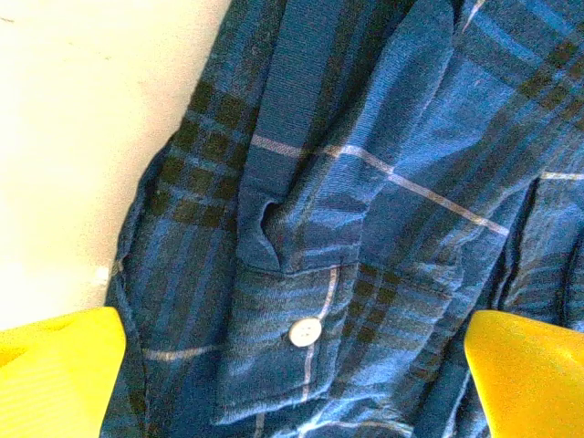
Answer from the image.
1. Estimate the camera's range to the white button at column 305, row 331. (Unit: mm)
130 millimetres
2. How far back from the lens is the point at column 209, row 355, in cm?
12 centimetres
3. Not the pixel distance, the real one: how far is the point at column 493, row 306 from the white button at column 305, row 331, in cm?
10 centimetres
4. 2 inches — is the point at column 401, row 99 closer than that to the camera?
Nope
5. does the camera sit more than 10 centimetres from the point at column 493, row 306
Yep
